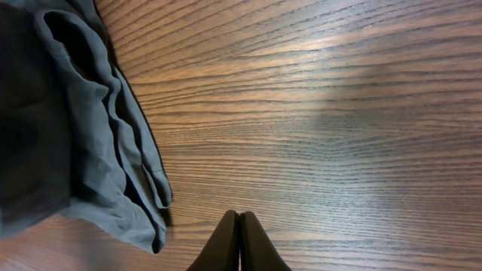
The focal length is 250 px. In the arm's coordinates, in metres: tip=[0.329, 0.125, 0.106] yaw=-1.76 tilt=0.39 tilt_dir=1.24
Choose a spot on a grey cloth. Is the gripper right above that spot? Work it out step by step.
Grey cloth: at (121, 189)
Spot straight below the gripper: (294, 129)
Offset right in the image ≈ -0.190 m
Offset up in the image ≈ -0.098 m
Image right, in the arm's axes = (cos(yaw), sin(yaw)) = (cos(-1.76), sin(-1.76)) = (-0.188, -0.982)
Image up, in the arm's axes = (-sin(yaw), cos(yaw)) = (0.982, -0.188)
Move = offset right · image right + offset up · image up = -0.190 · (-0.188, -0.982) + (-0.098) · (0.982, -0.188) = (-0.061, 0.205) m
Target = tip + move = (0.329, 0.125) + (-0.061, 0.205) = (0.268, 0.330) m
Distance to move = √((-0.061)² + 0.205²) = 0.214 m
Lined up (within 0.02 m)? 0.214 ≥ 0.02, so no
